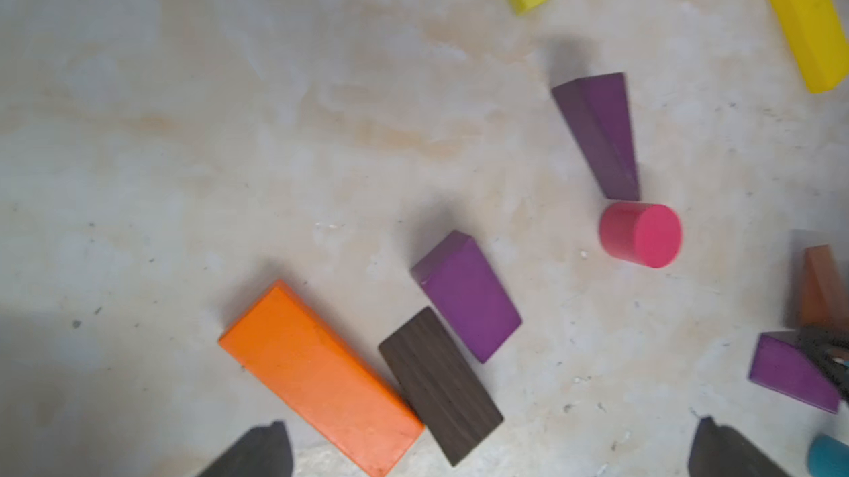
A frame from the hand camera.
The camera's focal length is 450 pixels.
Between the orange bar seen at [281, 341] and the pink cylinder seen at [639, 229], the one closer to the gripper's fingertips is the orange bar.
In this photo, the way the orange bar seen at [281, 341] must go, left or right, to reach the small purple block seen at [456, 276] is right.
